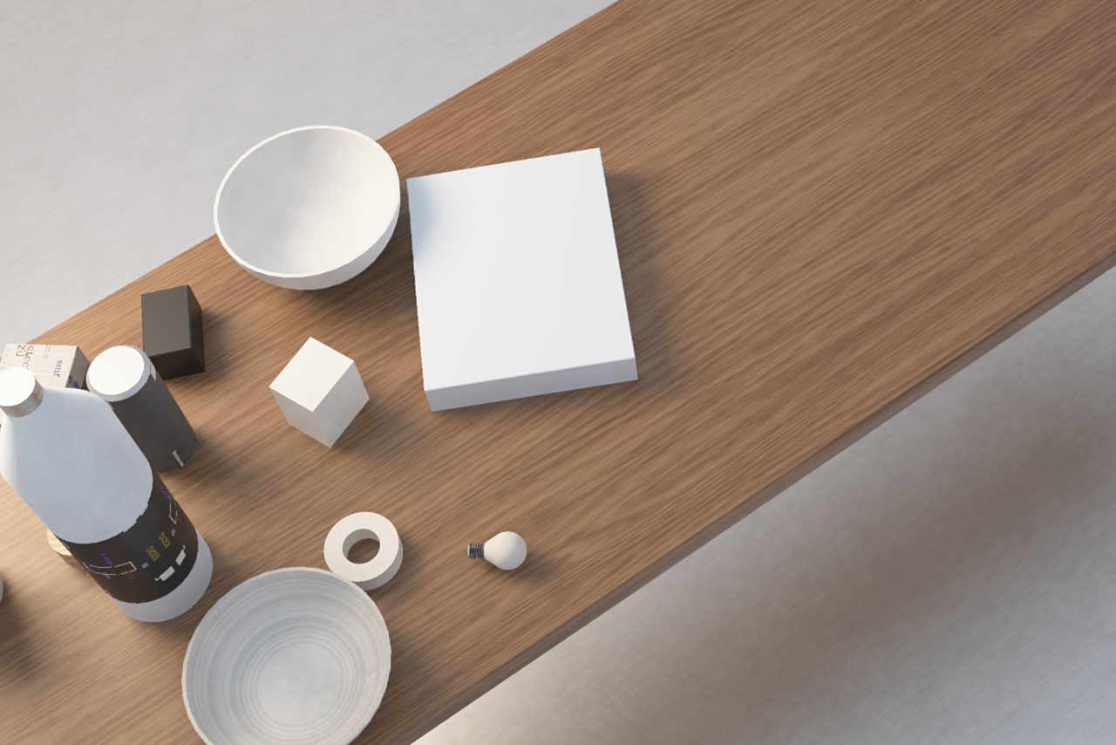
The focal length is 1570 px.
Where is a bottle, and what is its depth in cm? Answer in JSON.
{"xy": [100, 497], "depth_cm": 112.1}
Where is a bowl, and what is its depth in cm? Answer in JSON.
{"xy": [309, 207], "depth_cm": 149.5}
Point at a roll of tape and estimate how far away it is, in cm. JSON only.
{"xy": [357, 532], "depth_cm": 130.2}
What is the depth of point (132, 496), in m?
1.153
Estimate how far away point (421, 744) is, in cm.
189.1
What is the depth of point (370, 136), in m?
2.392
